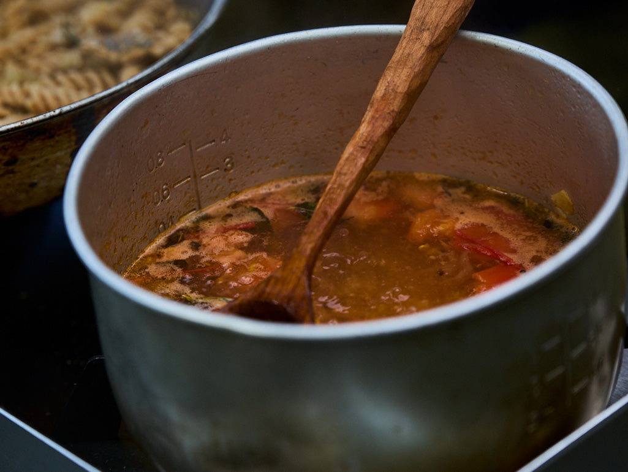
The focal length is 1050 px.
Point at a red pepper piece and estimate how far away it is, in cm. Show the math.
Position in the image: (484, 243)
Endpoints: (456, 230), (516, 264)
Size in pixels = √((516 − 456)² + (264 − 230)²) = 69 px
Real size ≈ 1.9 cm
Depth = focal length × real size ÷ size in pixels = 1050 × 1.9 ÷ 69 = 28.9 cm
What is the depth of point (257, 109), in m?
0.30
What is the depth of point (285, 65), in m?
0.29
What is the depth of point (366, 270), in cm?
28.2
